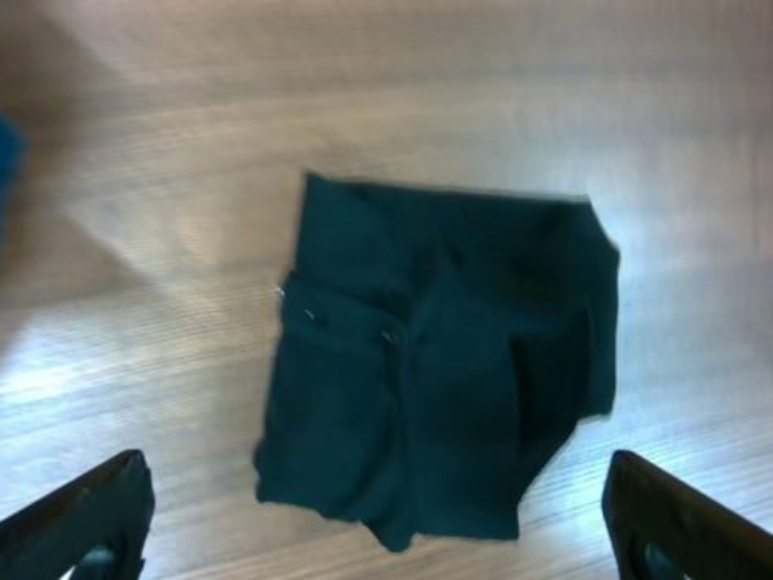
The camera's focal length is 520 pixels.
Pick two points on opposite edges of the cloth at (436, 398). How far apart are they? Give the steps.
True span ≈ 21.1 cm
Opposite edges: (423, 534), (457, 194)
Span in pixels = sqrt((457 - 423)^2 + (534 - 194)^2) = 342 px
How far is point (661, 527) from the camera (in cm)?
7.7
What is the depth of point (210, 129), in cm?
30.5
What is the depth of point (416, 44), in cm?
33.7
